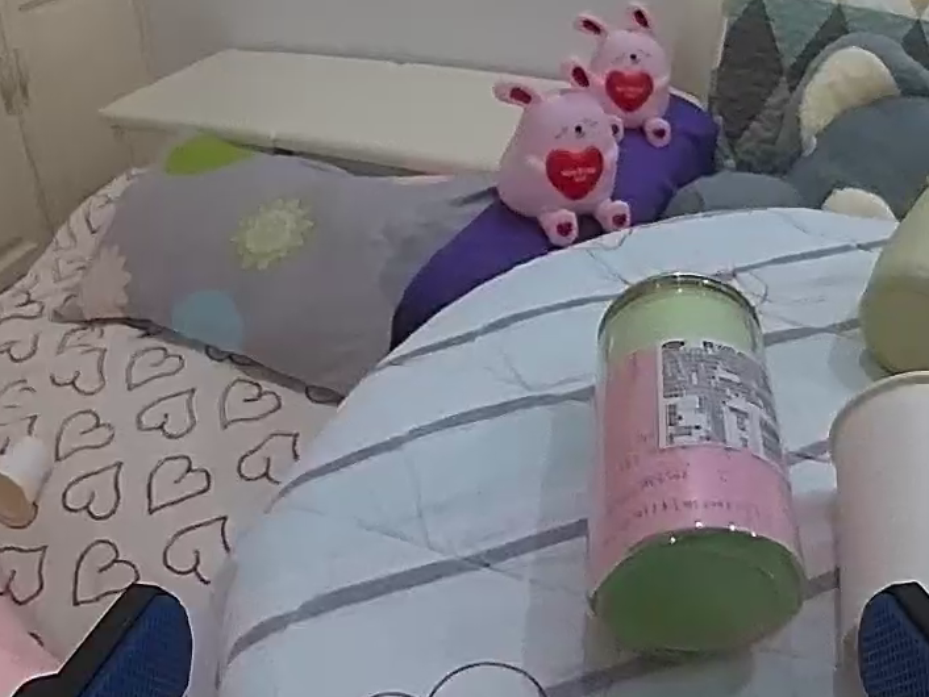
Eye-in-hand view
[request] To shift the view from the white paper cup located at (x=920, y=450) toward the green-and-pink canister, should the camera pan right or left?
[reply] Left
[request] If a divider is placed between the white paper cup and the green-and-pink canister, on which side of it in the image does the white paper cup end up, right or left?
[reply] Right
